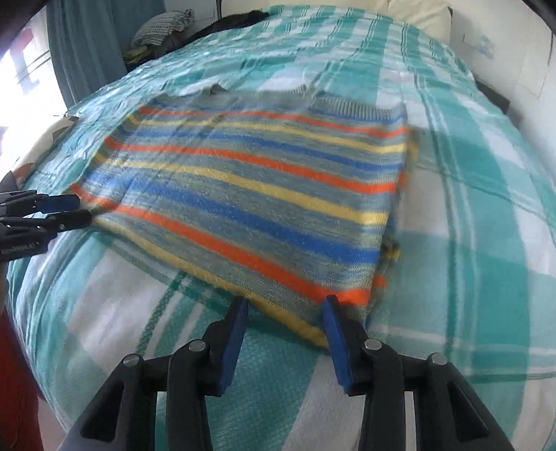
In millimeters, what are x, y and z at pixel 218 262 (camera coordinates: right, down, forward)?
(-35, 21, 131)

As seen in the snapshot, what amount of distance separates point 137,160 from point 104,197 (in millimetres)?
57

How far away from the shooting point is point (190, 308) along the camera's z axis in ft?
0.390

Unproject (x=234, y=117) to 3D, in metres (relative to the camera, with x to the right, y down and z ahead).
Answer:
(-0.051, -0.126, 0.240)

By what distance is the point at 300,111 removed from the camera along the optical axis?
0.233 meters

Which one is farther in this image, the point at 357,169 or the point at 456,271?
the point at 357,169

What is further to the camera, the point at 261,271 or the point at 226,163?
the point at 226,163

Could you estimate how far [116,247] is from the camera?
0.148 metres

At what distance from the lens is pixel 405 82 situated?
0.320 metres

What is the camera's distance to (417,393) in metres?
0.054

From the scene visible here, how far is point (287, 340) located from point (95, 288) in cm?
14.7

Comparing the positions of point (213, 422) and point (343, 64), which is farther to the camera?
point (343, 64)

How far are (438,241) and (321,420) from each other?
13.9cm

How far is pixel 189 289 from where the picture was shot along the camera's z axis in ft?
0.413

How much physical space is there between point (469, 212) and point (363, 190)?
4.12 inches

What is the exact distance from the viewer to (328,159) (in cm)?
18.0

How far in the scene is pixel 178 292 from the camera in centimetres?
12.5

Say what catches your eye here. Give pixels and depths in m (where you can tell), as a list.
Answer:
- sweater (252, 197): 0.158 m
- curtain (86, 38)
